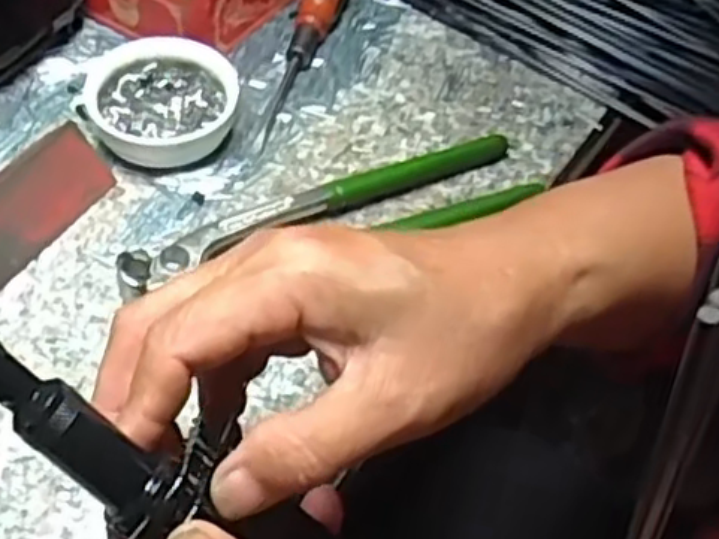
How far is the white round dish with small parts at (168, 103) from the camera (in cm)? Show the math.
Edge pixels: (76, 101), (237, 101)
Real span ~ 7.8 cm
Span in the image = 237 - 76 = 161 px
Focal length ~ 930 px
Depth = focal length * real span / span in the image = 930 * 7.8 / 161 = 45.1 cm
